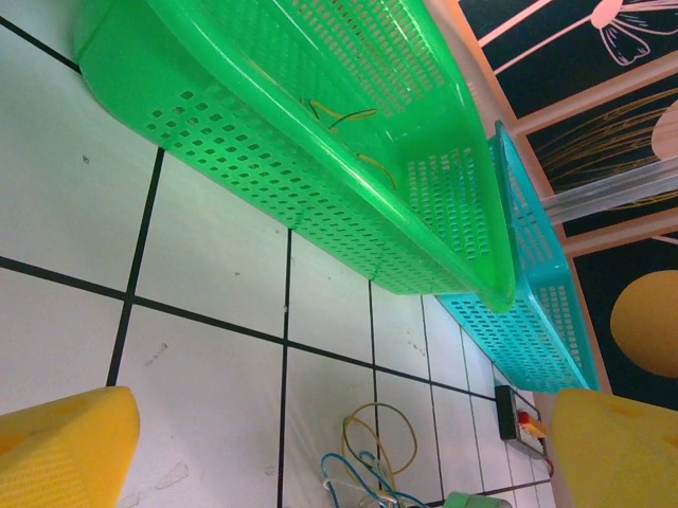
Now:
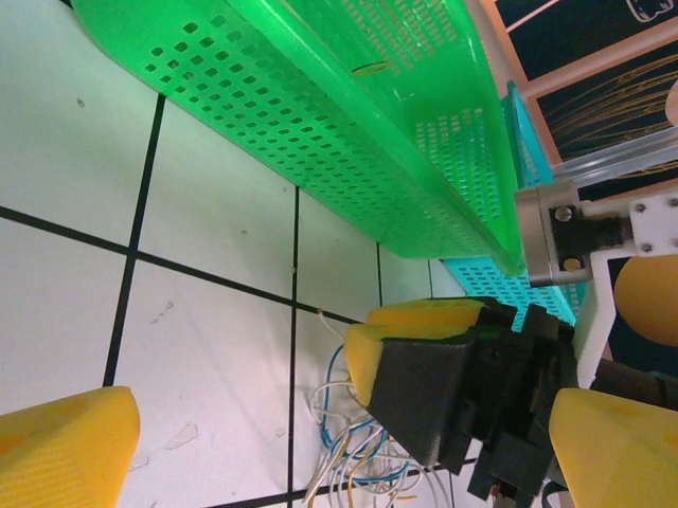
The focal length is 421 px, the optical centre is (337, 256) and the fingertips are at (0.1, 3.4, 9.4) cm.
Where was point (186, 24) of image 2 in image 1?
[183, 92]
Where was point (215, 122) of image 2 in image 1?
[211, 172]
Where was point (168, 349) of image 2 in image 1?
[161, 390]
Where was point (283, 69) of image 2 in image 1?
[271, 130]
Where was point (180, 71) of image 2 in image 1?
[178, 129]
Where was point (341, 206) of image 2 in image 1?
[332, 247]
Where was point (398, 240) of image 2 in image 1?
[389, 278]
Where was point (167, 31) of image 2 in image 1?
[166, 97]
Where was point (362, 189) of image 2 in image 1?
[350, 232]
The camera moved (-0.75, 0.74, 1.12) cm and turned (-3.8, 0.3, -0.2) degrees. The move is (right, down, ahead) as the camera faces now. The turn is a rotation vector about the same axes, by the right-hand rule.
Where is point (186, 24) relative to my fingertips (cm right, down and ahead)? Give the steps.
Match in image 1: (183, 92)
Lens distortion: small
With the camera's turn undone = (183, 92) rotated by (3.8, -0.3, 0.2) degrees = (177, 58)
Parallax in y = 58 - 24 = 34 px
Pixels from centre = 58 - 256 = -198 px
Depth = (focal length * move down - pixels from centre * move ahead) / parallax = (421 * 0.74 - (-198) * 1.12) / 34 = (311.54 - (-221.76)) / 34 = 533.3 / 34 = 15.7 cm
Right of the camera ≈ -5.7 cm
Down from the camera ≈ -8.8 cm
Offset = (right, down, depth) - fingertips = (-5.7, -8.8, 15.7) - (0.1, 3.4, 9.4) = (-5.8, -12.2, 6.3) cm
Between the fingers? no
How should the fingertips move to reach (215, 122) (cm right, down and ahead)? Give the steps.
Match in image 1: (211, 172)
Lens distortion: small
With the camera's turn undone = (211, 172) rotated by (3.8, -0.3, 0.2) degrees = (207, 142)
Parallax in y = 142 - 122 = 20 px
Pixels from centre = 142 - 256 = -114 px
Depth = (focal length * move down - pixels from centre * move ahead) / parallax = (421 * 0.74 - (-114) * 1.12) / 20 = (311.54 - (-127.68)) / 20 = 439.22 / 20 = 22.0 cm
Right of the camera = (x - centre x) * depth / focal length = (215 - 337) * 22.0 / 421 = -6.4 cm
Down from the camera = (y - centre y) * depth / focal length = (122 - 256) * 22.0 / 421 = -7.0 cm
Offset = (right, down, depth) - fingertips = (-6.4, -7.0, 22.0) - (0.1, 3.4, 9.4) = (-6.5, -10.4, 12.6) cm
Between the fingers? no
